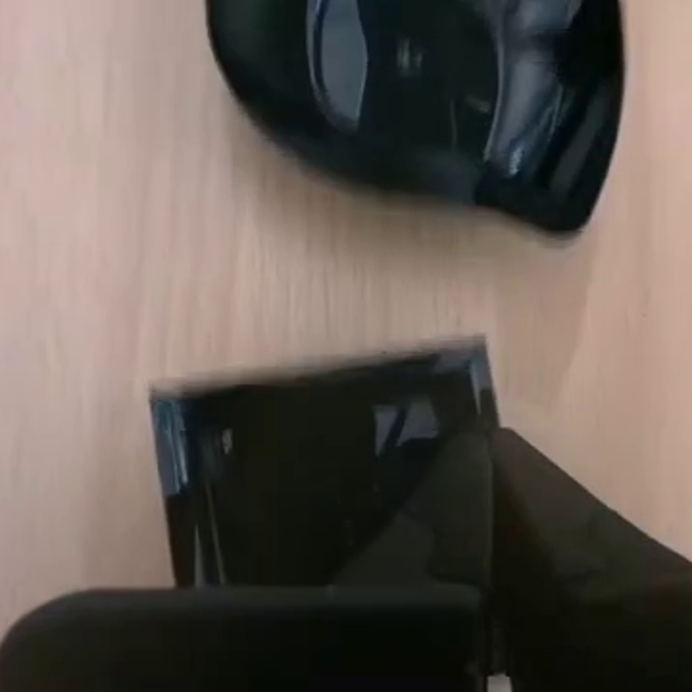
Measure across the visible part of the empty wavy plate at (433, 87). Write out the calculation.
Physical size ≈ 7.4 cm
Edge pixels: (250, 117), (619, 117)
Size in pixels = 619 − 250 = 369 px
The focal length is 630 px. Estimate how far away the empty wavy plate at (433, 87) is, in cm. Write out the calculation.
Depth = focal length × physical size ÷ size in pixels = 630 × 7.4 ÷ 369 = 12.6 cm
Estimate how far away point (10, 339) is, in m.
0.117
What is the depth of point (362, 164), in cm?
11.7
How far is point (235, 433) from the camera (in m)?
0.117
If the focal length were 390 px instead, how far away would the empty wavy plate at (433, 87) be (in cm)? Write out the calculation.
Depth = focal length × physical size ÷ size in pixels = 390 × 7.4 ÷ 369 = 7.8 cm
